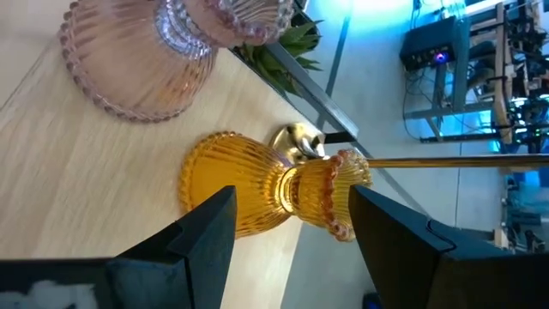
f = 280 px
Query: Can you tell me which is farther away, the surface at <390, 247> or the surface at <230, 191>?
Result: I'd go with the surface at <230, 191>.
Query: How much further from the camera does the surface at <183, 42> appear to be than the surface at <221, 210>? Answer in metres.
Result: Something like 0.03 m.
Query: Order the surface at <335, 257> and the surface at <111, 137> by distance to the camera: which is closest?
Result: I'd say the surface at <111, 137>.
Query: Estimate the distance between the camera and the surface at <107, 147>. Answer in metres.
Result: The camera is 0.13 m from the surface at <107, 147>.
Query: How far would I have to move to get from the surface at <390, 247> to the surface at <335, 257> in a straight line? Answer in metres.
Result: Looks like 2.06 m.
Query: Give me the direct distance from the surface at <111, 137> to the surface at <230, 191>. Answer in metres.
Result: About 0.08 m, straight-line.
